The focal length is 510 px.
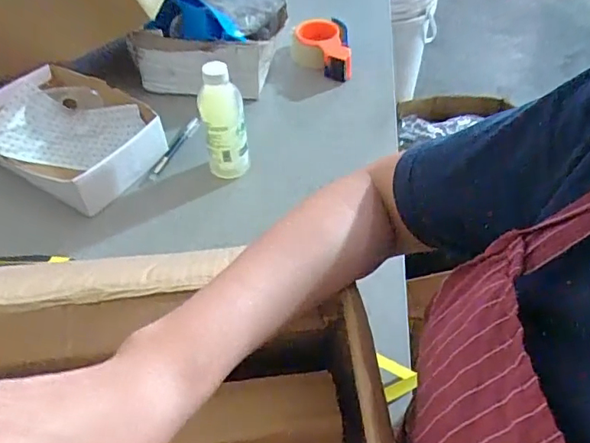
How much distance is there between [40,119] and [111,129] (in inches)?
4.68

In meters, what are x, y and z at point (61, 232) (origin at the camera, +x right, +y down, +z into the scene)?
(-0.317, 0.015, 0.713)

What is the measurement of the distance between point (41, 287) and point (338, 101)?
612 mm

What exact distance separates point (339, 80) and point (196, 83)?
252mm

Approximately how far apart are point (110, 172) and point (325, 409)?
456 millimetres

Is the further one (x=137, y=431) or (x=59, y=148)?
(x=59, y=148)

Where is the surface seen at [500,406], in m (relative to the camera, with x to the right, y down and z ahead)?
(0.090, 0.081, 0.215)

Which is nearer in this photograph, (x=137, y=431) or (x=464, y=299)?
(x=137, y=431)

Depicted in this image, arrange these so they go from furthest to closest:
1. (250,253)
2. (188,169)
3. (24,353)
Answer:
(188,169), (24,353), (250,253)

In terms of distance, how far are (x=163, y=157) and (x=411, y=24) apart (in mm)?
841

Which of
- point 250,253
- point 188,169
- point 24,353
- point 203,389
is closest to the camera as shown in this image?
point 203,389

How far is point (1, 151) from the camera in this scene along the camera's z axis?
0.76m

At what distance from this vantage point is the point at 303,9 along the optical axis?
0.97 meters

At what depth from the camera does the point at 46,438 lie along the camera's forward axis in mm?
215

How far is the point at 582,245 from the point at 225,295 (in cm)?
19.9

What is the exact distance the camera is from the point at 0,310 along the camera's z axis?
0.37 metres

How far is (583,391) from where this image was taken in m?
0.20

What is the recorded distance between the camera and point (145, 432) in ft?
0.77

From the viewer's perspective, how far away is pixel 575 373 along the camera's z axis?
0.20 m

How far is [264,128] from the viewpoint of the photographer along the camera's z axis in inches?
31.64

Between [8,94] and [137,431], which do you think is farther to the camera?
[8,94]

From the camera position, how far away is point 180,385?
25.6cm

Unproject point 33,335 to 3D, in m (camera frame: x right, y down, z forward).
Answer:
(-0.186, 0.081, 0.375)
